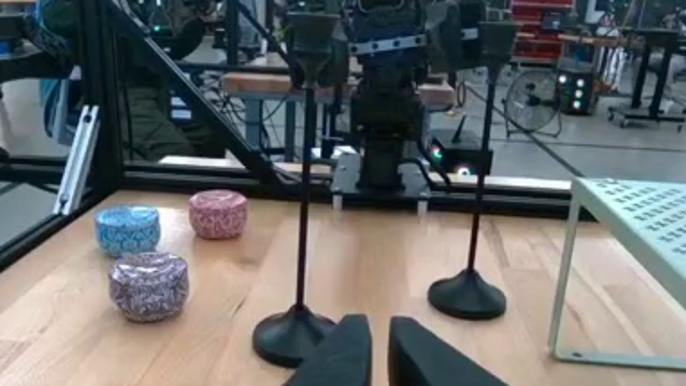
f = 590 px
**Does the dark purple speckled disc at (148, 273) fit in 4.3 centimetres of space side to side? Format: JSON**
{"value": false}

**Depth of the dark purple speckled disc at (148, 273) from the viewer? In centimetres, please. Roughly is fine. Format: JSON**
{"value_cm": 45}

